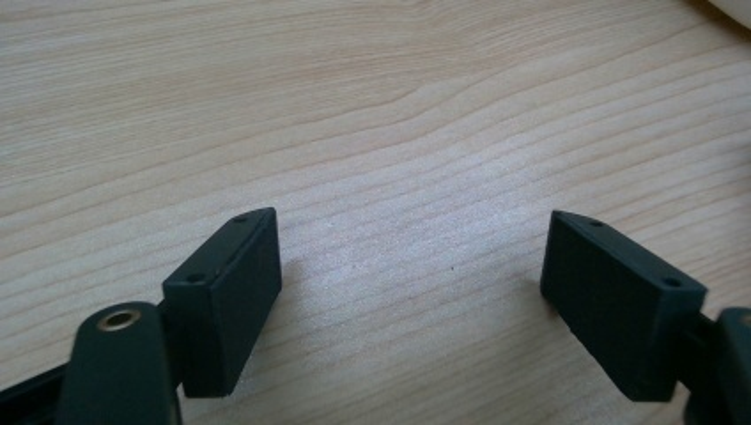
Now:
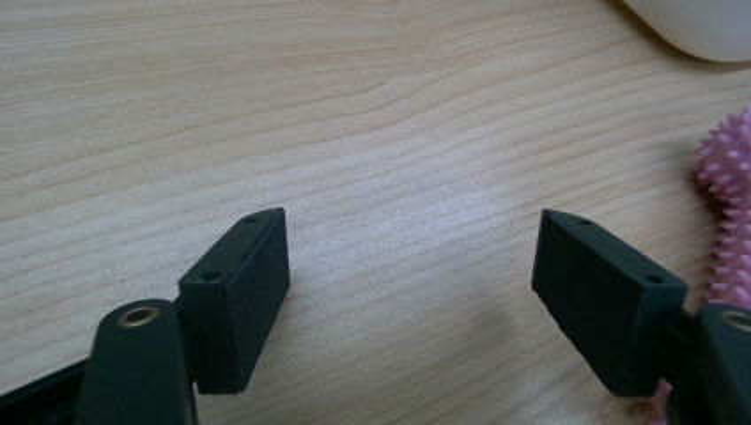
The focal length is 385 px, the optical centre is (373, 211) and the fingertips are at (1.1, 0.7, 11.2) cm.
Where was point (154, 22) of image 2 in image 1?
[177, 41]
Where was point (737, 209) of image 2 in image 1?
out of view
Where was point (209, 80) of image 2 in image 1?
[231, 97]
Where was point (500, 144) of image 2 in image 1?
[544, 153]
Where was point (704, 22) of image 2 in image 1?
out of view
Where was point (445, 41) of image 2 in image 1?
[479, 42]
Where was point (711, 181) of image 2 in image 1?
out of view
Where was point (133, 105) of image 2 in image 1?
[155, 126]
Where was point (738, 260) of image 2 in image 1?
out of view
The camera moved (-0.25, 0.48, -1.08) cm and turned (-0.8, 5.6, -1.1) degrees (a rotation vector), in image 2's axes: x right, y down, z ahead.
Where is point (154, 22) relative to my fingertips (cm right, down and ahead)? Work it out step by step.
Same point in image 1: (177, 41)
Lens distortion: small
With the camera's turn undone = (177, 41) rotated by (0.8, -5.6, 1.1) degrees = (129, 20)
Shift in x = 129 - 154 = -25 px
Pixels from centre = 129 - 373 = -244 px
Depth = (focal length * move right - pixels from centre * move ahead) / shift = (385 * (-0.25) - (-244) * (-1.08)) / (-25) = (-96.25 - 263.52) / (-25) = -359.77 / (-25) = 14.4 cm
Right of the camera: about -8.3 cm
Down from the camera: about -7.2 cm
From the fingertips = (right, down, depth) - fingertips = (-8.3, -7.2, 14.4) - (1.1, 0.7, 11.2) = (-9.4, -7.9, 3.2) cm
If I closed now, would that point be between the fingertips? no
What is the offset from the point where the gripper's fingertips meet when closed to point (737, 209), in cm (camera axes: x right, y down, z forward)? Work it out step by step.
Same point in image 1: out of view, so can't triangulate
Depth by eye: about 12.4 cm
Right of the camera: about 11.9 cm
Down from the camera: about -0.1 cm
From the fingertips = (right, down, depth) - fingertips = (11.9, -0.1, 12.4) - (1.1, 0.7, 11.2) = (10.8, -0.8, 1.2) cm
If I closed now, would that point be between the fingertips? no
